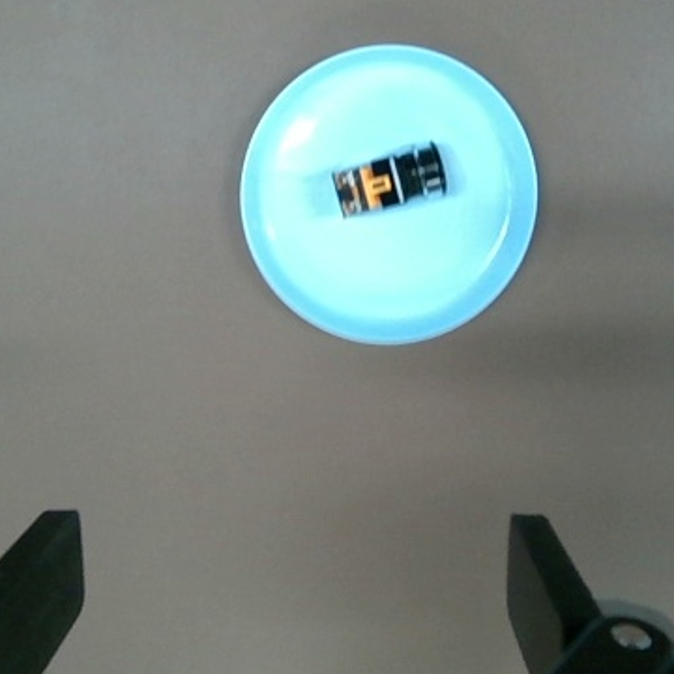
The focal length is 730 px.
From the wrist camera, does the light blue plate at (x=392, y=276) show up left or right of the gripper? Right
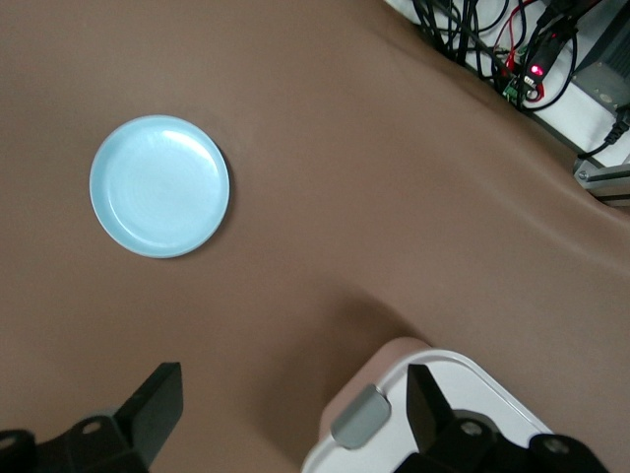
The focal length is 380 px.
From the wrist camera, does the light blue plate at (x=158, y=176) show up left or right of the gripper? Left
